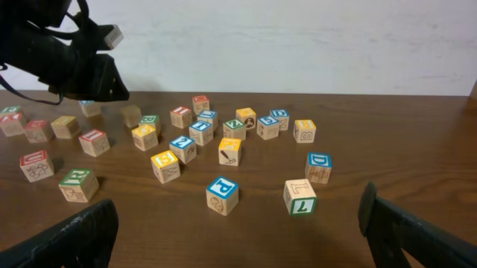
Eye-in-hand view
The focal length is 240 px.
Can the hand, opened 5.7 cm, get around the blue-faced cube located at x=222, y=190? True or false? True.
